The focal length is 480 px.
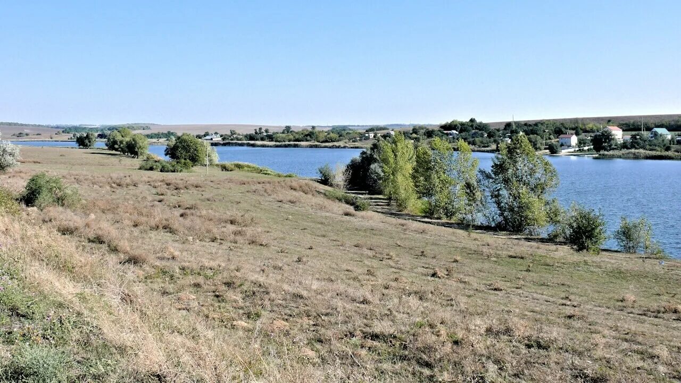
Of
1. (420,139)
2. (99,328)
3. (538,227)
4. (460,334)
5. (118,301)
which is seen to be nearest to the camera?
(99,328)

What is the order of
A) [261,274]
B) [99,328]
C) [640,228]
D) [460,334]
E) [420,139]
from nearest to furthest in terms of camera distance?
1. [99,328]
2. [460,334]
3. [261,274]
4. [640,228]
5. [420,139]

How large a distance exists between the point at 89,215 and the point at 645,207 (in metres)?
51.4

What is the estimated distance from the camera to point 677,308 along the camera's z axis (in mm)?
14844

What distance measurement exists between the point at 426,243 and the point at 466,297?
1258 centimetres

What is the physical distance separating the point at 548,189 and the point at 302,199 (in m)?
22.0

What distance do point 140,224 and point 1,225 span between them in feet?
28.9

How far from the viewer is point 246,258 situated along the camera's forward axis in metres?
17.4

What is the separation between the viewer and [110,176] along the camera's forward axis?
46625 mm

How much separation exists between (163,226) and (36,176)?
7.48 metres

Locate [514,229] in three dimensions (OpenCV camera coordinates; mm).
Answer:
(15295, 3293, 41812)

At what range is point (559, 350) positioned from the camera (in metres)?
9.50

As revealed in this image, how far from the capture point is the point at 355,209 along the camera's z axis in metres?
45.6

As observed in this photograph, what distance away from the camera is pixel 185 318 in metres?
9.19

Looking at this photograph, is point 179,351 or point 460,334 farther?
point 460,334

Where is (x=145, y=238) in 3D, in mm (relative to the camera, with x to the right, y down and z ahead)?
(-7516, 1815, 18359)

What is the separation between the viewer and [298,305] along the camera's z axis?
37.5 feet

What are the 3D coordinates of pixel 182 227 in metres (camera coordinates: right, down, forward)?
(-7.24, 1.65, 21.86)

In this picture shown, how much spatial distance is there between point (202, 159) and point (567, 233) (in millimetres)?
59744

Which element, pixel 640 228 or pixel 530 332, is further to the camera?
pixel 640 228

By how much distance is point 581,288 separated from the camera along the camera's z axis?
18469 millimetres

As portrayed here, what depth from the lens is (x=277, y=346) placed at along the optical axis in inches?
340
